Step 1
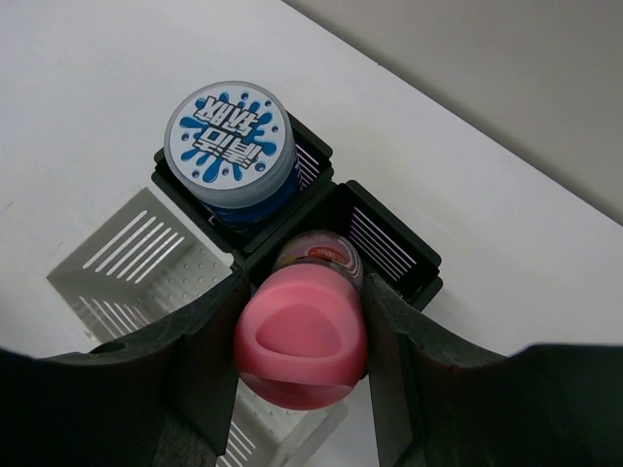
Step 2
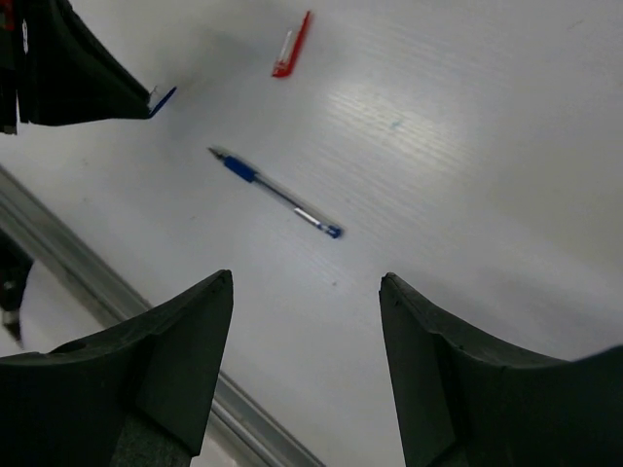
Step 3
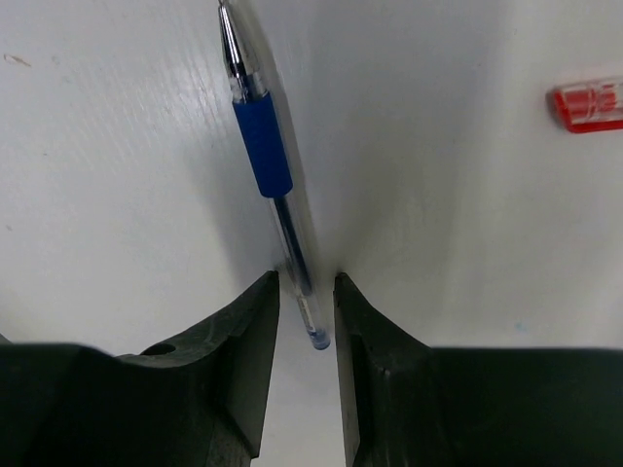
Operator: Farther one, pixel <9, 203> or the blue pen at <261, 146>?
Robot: pixel <9, 203>
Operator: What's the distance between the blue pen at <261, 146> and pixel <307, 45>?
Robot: 2.8 cm
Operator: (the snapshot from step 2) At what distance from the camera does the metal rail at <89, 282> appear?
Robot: 43.0 cm
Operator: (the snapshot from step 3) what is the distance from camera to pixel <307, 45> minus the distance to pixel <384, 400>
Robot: 4.7 cm
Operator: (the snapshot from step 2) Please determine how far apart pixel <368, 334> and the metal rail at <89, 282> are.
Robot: 33.6 cm
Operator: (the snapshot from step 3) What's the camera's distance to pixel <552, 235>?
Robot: 12.4 cm
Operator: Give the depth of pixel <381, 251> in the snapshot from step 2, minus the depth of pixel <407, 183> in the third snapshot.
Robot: 14.7 cm
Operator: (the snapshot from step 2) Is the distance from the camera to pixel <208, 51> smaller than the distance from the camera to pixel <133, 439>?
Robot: nope
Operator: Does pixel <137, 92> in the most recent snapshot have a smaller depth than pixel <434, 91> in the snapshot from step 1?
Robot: yep
